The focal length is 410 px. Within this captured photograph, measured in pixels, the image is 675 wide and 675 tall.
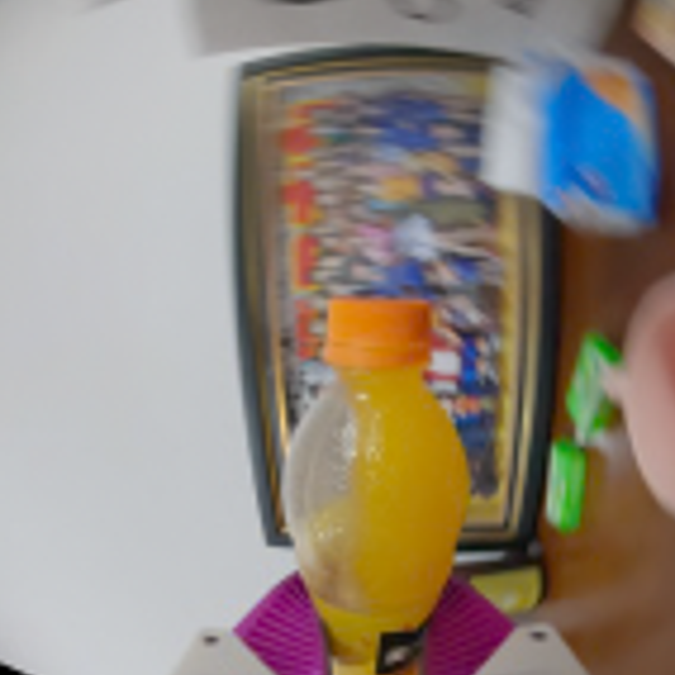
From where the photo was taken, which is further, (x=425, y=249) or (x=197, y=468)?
(x=197, y=468)

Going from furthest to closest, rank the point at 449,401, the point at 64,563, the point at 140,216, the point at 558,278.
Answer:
the point at 64,563, the point at 140,216, the point at 449,401, the point at 558,278

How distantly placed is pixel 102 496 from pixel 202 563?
0.205 metres

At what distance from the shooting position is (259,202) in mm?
451

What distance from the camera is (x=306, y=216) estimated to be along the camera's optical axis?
449 mm

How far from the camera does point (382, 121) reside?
417 millimetres

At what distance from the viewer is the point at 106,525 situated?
0.586 m

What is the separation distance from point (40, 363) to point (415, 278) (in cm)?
59.1

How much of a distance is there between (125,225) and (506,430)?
22.12 inches

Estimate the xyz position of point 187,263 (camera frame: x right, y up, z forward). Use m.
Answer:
(-0.197, 0.102, 0.519)

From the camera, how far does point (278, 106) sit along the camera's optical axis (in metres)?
0.436

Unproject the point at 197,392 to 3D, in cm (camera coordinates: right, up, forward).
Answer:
(-19.2, -6.9, 54.2)

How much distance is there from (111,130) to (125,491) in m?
0.562

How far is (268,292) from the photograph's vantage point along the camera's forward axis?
18.33 inches

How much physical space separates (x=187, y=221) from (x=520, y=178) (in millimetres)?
414

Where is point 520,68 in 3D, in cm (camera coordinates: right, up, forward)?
(12.1, 20.1, 22.7)

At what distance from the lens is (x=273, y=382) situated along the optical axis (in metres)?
0.478

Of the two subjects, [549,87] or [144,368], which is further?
[144,368]

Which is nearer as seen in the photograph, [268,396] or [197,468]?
[268,396]

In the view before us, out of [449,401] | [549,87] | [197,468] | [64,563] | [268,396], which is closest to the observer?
[549,87]

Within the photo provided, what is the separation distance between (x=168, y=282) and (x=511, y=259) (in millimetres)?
422

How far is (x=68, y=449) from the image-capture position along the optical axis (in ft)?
1.871

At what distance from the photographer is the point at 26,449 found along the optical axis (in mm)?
580
